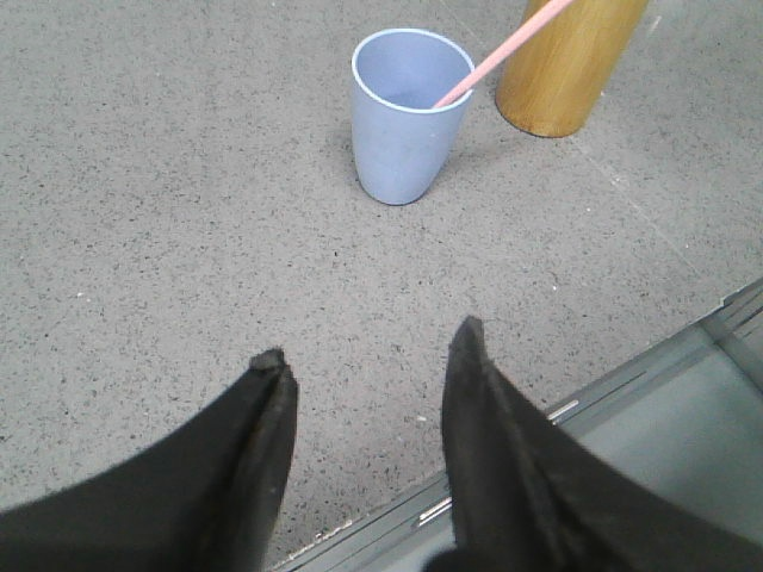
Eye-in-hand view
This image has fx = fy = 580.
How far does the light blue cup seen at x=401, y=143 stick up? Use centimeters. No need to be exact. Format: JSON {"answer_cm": 11}
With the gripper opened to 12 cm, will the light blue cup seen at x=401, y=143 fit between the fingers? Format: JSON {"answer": true}
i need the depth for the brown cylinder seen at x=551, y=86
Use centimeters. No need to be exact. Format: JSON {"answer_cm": 45}
